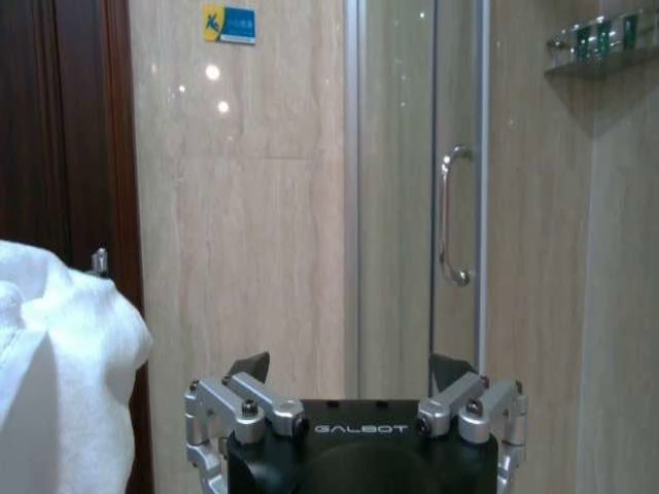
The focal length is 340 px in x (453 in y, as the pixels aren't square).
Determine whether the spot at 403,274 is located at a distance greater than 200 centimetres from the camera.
no

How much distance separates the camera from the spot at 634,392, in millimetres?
Depth: 976 millimetres.

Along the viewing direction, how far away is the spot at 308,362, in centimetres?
I'd say 89 centimetres.

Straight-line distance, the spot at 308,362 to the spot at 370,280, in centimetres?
Best guess: 23 centimetres.

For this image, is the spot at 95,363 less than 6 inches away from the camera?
no

